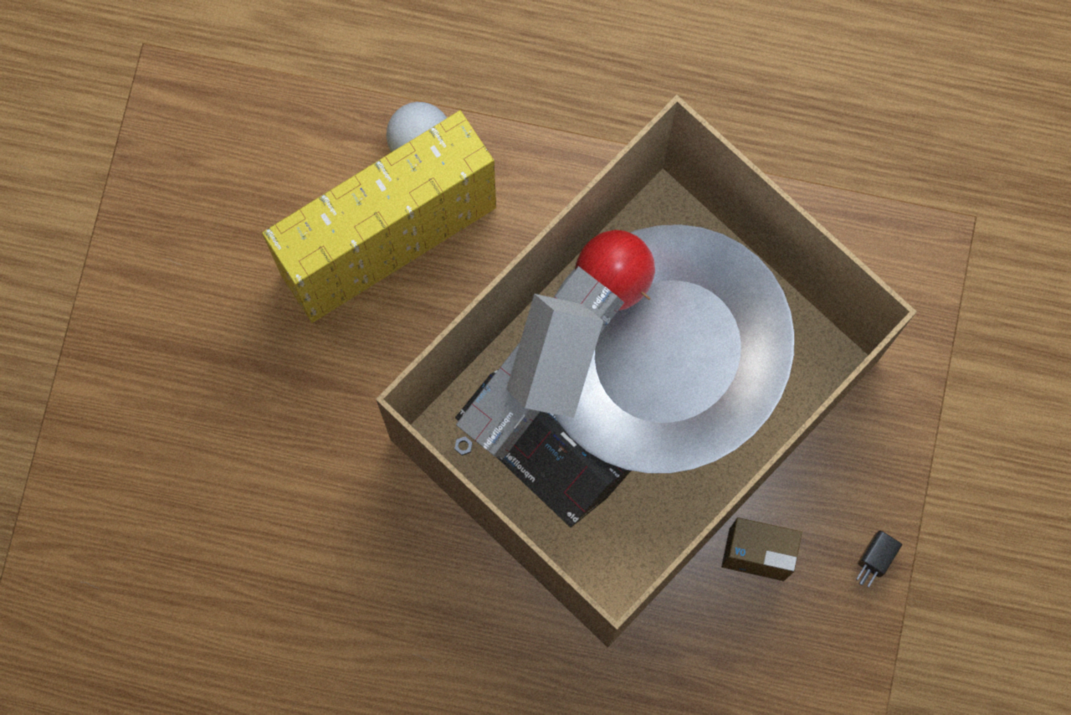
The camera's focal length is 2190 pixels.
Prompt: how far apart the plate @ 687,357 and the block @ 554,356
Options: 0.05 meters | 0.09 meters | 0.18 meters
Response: 0.18 meters

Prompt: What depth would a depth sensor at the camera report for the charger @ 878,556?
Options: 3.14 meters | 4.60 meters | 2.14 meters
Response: 2.14 meters

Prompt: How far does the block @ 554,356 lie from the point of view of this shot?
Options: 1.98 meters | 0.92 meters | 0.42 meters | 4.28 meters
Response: 1.98 meters

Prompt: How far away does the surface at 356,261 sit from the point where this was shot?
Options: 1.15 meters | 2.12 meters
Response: 2.12 meters

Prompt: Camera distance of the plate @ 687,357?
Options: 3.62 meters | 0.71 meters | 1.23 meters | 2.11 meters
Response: 2.11 meters

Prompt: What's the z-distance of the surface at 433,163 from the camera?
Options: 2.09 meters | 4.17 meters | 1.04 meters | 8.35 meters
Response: 2.09 meters

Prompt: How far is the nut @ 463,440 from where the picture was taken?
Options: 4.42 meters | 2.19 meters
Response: 2.19 meters

